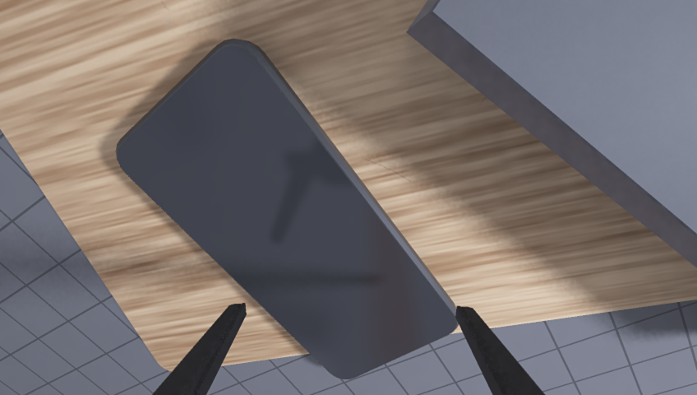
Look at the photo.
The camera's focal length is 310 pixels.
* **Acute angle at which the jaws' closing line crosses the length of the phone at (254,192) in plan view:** 53 degrees
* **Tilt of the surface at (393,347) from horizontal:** 0 degrees
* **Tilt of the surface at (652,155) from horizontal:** 0 degrees
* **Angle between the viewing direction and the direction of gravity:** 23 degrees
